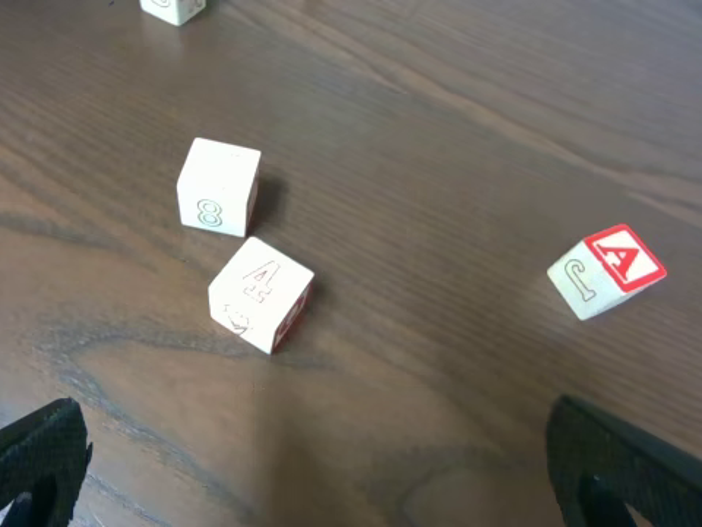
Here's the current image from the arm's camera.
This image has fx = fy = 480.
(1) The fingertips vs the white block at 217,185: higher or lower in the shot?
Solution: In the shot, the fingertips appear lower than the white block at 217,185.
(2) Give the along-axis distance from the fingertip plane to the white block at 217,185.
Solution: Projected onto the approach axis, the distance from the fingertips to the white block at 217,185 comes to 11.9cm.
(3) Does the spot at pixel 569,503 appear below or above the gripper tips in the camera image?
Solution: In the camera image, the spot at pixel 569,503 is below the gripper tips.
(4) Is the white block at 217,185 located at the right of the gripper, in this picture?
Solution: no
